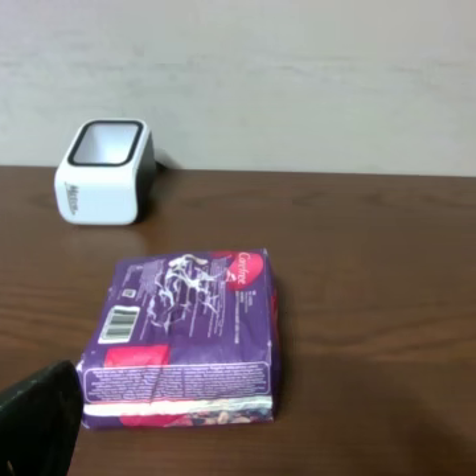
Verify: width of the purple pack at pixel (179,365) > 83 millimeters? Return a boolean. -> True
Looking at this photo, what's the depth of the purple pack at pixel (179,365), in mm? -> 243 millimeters
